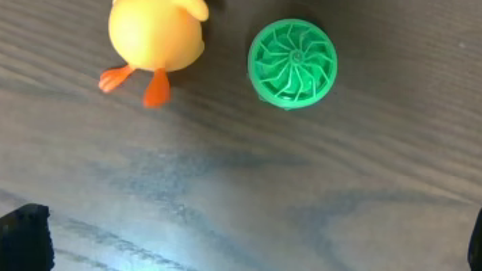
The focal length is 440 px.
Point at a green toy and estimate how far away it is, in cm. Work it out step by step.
Position in the image: (293, 52)
Endpoints: (292, 19), (292, 109)
Apparent span = 109 - 19 = 90 px
Actual span: about 5.2 cm
Distance = focal length * actual span / apparent span = 440 * 5.2 / 90 = 25.4 cm
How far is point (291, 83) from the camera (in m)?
0.247
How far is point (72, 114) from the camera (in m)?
0.261
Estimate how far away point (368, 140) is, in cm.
27.5
